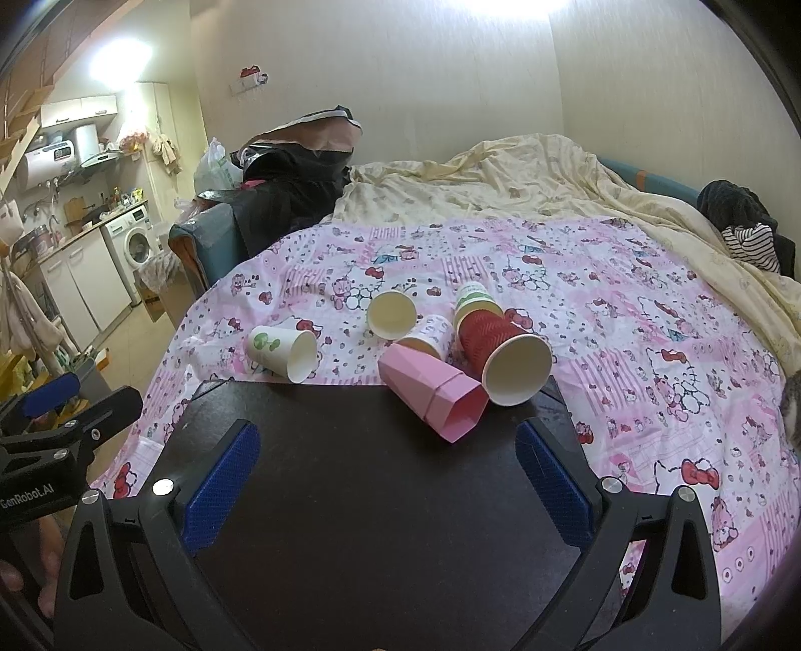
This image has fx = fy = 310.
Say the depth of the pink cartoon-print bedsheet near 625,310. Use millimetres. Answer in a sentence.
The pink cartoon-print bedsheet near 625,310 is at a depth of 420 mm.
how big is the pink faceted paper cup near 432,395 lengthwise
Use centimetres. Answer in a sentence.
Based on the photo, the length of the pink faceted paper cup near 432,395 is estimated at 13.1 cm.
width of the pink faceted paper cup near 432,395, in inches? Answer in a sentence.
Edge to edge, the pink faceted paper cup near 432,395 spans 2.3 in.
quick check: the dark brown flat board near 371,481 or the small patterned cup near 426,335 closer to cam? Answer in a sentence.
When the dark brown flat board near 371,481 and the small patterned cup near 426,335 are compared by distance to the camera, the closer is the dark brown flat board.
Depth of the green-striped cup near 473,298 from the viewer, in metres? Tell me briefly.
The depth of the green-striped cup near 473,298 is 0.416 m.
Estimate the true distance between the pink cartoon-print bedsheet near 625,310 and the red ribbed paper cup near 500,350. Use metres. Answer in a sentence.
In the real scene, the pink cartoon-print bedsheet near 625,310 and the red ribbed paper cup near 500,350 are separated by 0.331 m, point to point.
